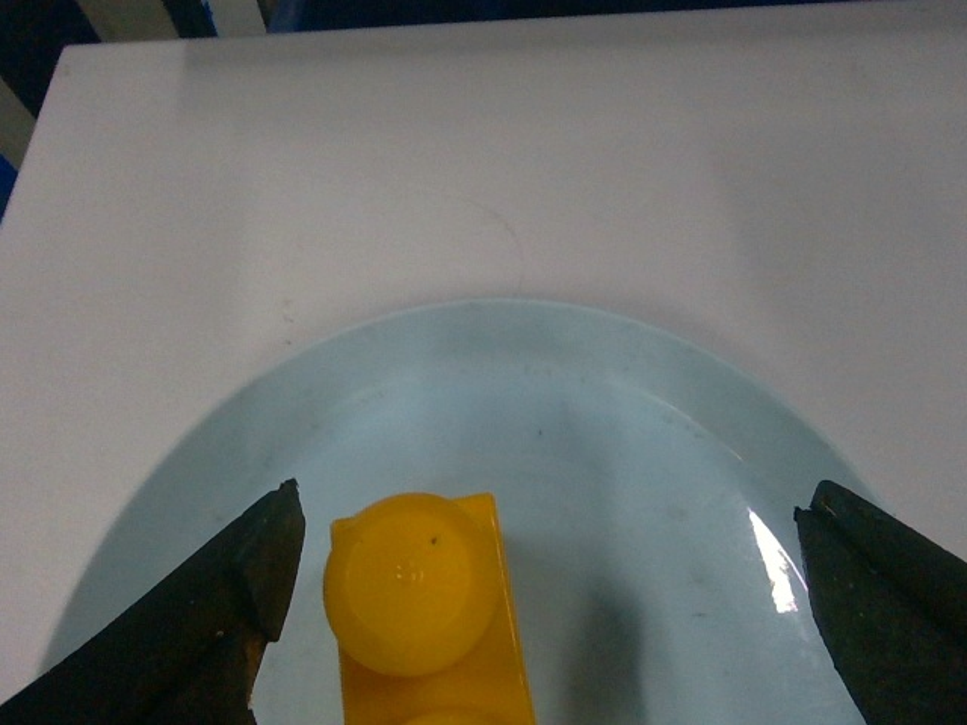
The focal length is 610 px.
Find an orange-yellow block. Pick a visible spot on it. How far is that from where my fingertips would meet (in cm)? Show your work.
Where the fingertips would meet: pixel (548, 513), depth ≈ 10.0 cm
Orange-yellow block: pixel (417, 597), depth ≈ 8.8 cm
Forward = object depth − fingertip depth = 8.8 − 10.0 = -1.2 cm
Right of the fingertips ≈ -2.0 cm
Down from the fingertips ≈ 1.0 cm
Total distance = √(forward² + right² + down²) = √((-1.2)² + (-2.0)² + 1.0²) = 2.5 cm
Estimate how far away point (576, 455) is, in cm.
15.9
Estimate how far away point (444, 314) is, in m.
0.164
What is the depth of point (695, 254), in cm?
19.7
